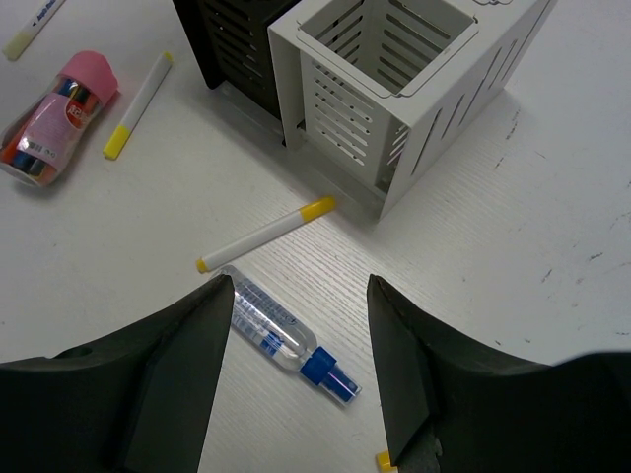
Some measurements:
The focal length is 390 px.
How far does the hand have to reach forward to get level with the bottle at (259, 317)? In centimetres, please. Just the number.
5.2
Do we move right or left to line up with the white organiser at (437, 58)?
right
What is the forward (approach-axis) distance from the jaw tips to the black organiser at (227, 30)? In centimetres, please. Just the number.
22.6
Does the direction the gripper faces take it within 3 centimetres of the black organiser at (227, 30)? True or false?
False
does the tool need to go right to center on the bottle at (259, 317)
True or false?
False
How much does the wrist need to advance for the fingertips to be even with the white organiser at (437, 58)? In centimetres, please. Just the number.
13.4
